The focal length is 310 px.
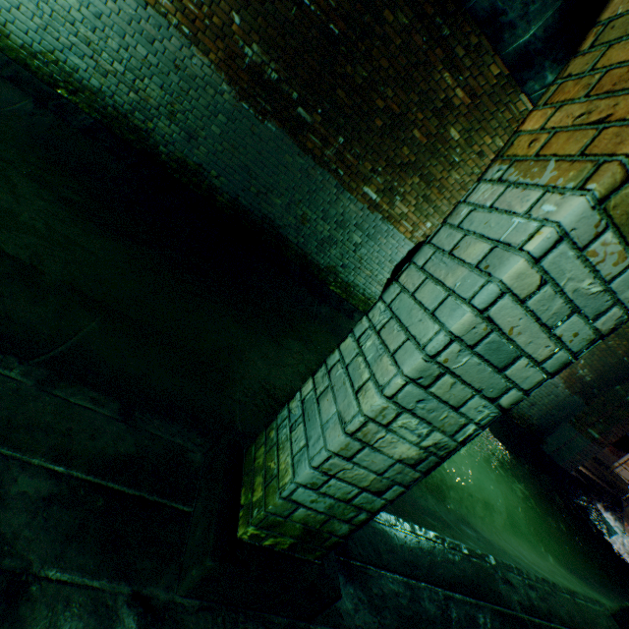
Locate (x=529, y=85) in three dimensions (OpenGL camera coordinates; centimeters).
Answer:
(202, 216, -296)

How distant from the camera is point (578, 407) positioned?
875 centimetres

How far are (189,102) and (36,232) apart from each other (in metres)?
2.99

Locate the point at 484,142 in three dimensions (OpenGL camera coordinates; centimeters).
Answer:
(262, 266, -485)

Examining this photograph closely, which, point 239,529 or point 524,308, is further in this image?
point 239,529

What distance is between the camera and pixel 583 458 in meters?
8.69

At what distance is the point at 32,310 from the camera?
6.77 ft

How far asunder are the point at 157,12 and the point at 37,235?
3510 mm

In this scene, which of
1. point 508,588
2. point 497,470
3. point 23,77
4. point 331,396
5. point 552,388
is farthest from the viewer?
point 552,388

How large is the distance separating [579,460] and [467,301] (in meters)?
11.2

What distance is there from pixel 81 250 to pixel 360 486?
3492 millimetres

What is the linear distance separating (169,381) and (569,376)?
382 inches

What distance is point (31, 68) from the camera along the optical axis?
4262mm

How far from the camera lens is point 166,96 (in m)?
4.57

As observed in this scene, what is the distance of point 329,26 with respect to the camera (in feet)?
13.9

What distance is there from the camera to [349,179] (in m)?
5.36

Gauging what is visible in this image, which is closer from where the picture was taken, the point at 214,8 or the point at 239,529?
the point at 239,529

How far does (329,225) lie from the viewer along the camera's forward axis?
569 cm

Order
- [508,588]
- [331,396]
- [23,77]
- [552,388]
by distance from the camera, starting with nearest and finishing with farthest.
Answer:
[331,396] < [508,588] < [23,77] < [552,388]

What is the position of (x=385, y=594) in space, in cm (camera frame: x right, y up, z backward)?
(40, -156, -176)

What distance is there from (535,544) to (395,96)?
22.3 ft

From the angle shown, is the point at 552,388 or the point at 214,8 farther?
the point at 552,388

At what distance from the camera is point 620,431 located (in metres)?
8.37
